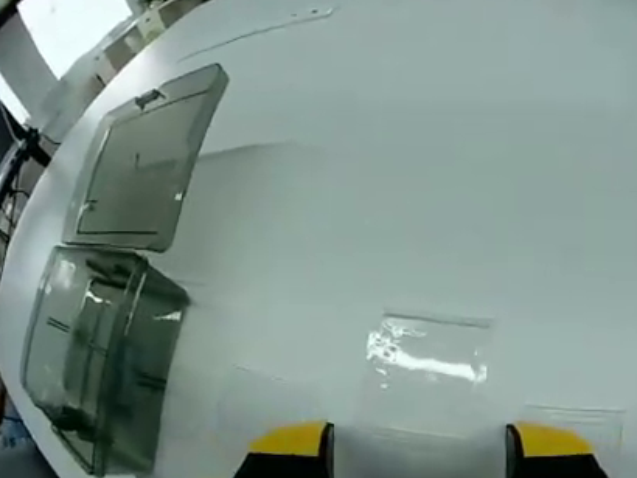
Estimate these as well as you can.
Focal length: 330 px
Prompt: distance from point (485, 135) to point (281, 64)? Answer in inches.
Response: Close to 9in.

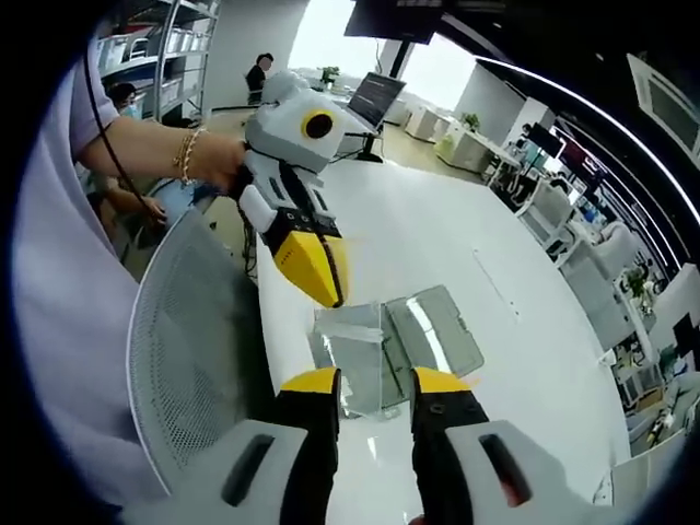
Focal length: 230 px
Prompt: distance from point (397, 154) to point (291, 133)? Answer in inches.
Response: Close to 135in.

